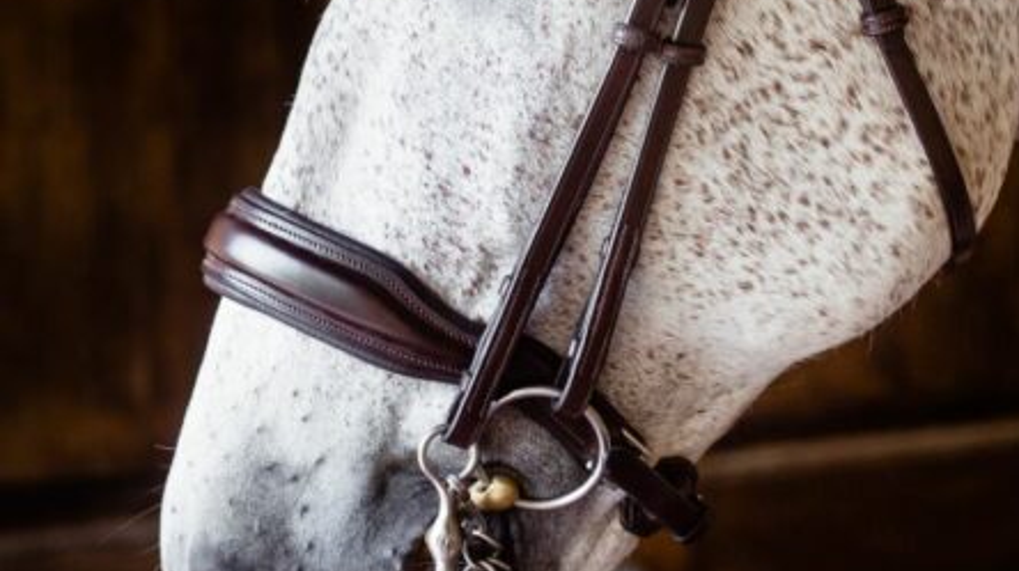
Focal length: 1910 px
What's the spatial distance between the leather strap seen at (646, 17) and the bit ring seen at (590, 462) (centimeters)?
Answer:
22.1 cm
Is the surface at (398, 218) in excess of 43 cm from the lens? True or false?
Answer:
True
Is the leather strap seen at (646, 17) nearer than 40 cm to the camera or not? True or false?
Answer:
False
More than 50 cm between the camera and the bit ring seen at (590, 462)? True or false?
Answer:
True
